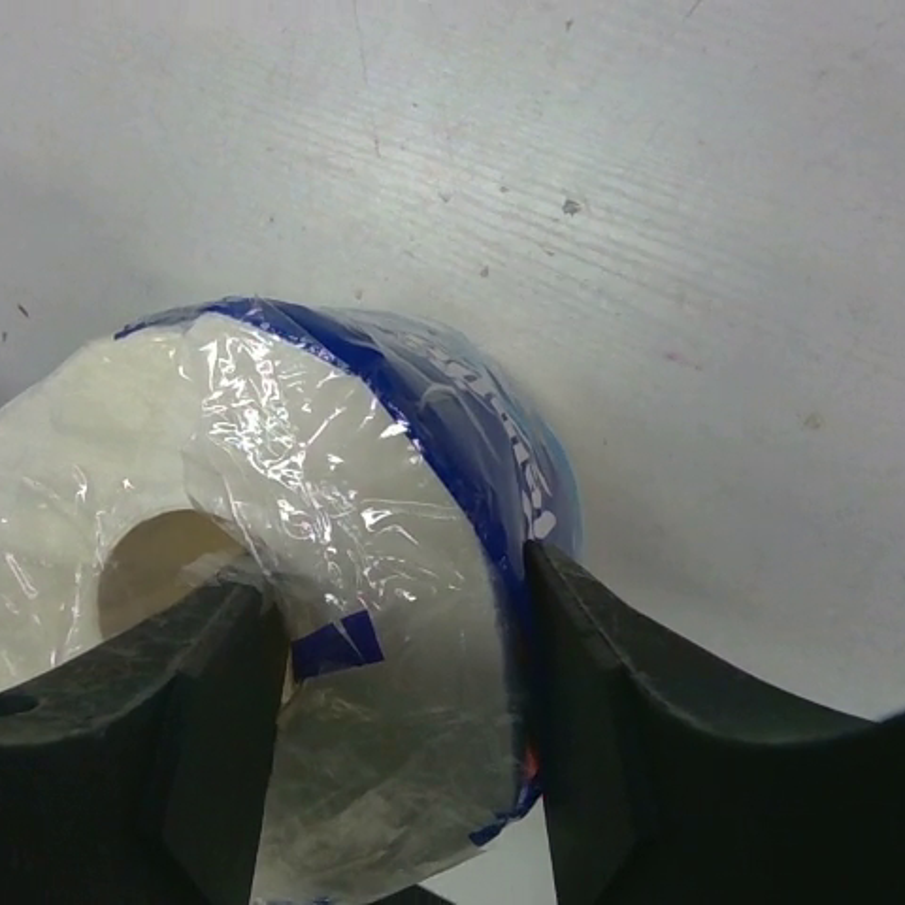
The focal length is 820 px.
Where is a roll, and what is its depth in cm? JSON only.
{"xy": [295, 434], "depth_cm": 12.5}
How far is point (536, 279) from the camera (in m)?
0.245
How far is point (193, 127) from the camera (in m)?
0.260
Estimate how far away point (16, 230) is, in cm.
27.6
